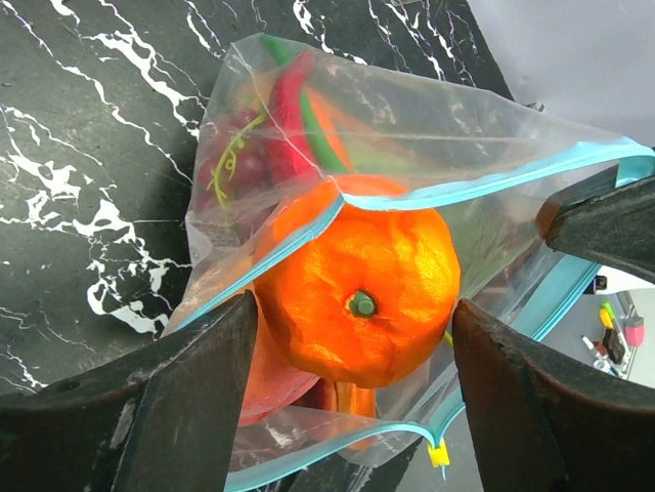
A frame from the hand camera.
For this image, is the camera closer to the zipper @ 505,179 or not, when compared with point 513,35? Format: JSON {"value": true}
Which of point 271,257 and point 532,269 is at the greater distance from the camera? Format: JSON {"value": "point 532,269"}
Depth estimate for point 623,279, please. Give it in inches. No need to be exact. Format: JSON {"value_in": 15}
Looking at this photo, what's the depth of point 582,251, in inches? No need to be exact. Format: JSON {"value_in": 5}
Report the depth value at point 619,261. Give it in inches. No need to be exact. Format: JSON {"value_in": 5}
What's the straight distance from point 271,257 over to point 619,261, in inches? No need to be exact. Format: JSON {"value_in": 4}
